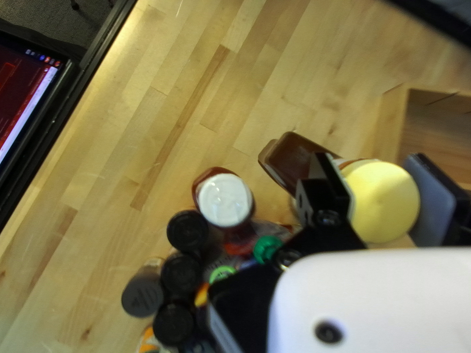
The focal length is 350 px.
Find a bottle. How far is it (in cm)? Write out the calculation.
Pixel: (142, 295)
Edge pixels: (124, 288), (161, 287)
Apparent size = √((161 - 124)² + (288 - 287)²) = 37 px
Physical size ≈ 3.8 cm
Distance = focal length · physical size / apparent size = 350 · 3.8 / 37 = 35.9 cm
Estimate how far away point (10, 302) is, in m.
0.447
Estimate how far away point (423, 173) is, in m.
0.138
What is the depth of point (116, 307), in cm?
46.0
